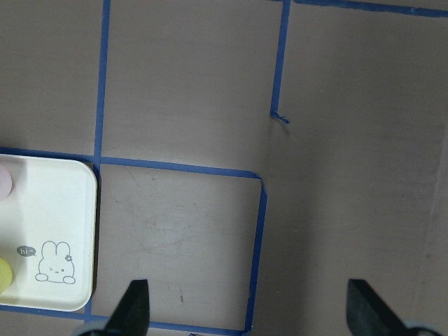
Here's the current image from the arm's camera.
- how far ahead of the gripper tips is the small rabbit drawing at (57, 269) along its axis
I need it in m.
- approximately 0.304 metres
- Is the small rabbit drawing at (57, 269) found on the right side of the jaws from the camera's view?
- no
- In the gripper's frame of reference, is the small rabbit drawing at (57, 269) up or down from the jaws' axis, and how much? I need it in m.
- down by 0.125 metres
